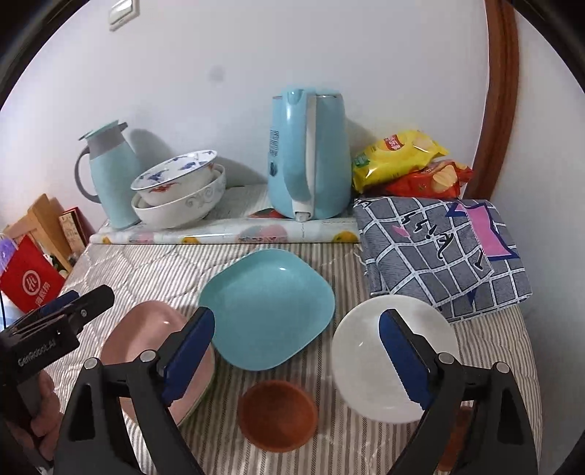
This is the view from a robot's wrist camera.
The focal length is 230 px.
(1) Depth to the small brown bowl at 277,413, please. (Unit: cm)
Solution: 17.8 centimeters.
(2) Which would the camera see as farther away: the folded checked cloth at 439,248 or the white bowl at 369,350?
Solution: The folded checked cloth.
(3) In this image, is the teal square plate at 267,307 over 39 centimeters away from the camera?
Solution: No.
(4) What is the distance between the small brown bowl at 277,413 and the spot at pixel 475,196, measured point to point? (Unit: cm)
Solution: 62.7 centimeters.
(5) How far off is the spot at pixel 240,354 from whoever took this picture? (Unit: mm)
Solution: 217 millimeters.
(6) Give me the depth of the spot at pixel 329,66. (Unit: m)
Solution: 0.315 meters.
